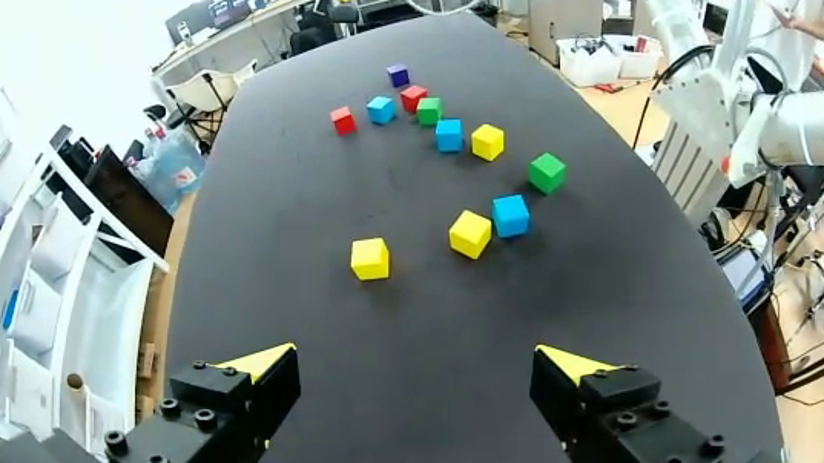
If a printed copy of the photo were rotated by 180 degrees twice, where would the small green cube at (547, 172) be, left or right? Right
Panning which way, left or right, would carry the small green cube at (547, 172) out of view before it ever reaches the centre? Left
